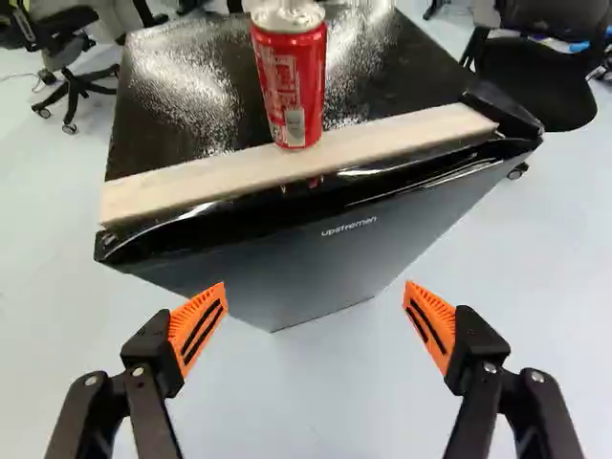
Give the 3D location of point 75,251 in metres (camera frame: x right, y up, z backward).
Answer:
(-1.136, -0.059, -1.051)

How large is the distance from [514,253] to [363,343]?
84.0cm

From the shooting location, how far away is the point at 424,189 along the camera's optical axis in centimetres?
25.2

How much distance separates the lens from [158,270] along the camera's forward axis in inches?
8.78

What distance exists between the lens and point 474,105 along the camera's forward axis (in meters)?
0.27

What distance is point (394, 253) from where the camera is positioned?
455 millimetres

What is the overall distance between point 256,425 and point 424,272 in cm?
87.5

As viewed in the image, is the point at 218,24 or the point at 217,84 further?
the point at 218,24

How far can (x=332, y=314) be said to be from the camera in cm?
93.1

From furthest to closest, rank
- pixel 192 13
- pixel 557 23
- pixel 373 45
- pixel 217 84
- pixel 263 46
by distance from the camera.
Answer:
1. pixel 192 13
2. pixel 557 23
3. pixel 373 45
4. pixel 217 84
5. pixel 263 46

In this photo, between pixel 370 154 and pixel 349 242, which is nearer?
pixel 370 154

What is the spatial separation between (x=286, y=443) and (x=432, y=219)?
0.85 m

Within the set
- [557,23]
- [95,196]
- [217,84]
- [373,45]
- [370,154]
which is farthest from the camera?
[95,196]

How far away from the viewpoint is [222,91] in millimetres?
282

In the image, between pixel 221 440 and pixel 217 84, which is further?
pixel 221 440

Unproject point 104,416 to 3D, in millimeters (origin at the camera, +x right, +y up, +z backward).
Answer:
(-96, -81, -100)

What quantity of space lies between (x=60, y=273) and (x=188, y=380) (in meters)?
0.80

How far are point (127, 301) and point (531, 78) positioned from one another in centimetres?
190.9

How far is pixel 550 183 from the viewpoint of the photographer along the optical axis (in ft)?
4.09

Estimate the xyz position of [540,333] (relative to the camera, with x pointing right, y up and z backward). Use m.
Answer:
(0.911, -0.380, -0.901)

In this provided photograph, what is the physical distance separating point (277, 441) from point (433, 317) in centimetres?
88.5

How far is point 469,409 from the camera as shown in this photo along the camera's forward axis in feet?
0.29

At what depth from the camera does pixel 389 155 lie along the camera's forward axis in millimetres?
243
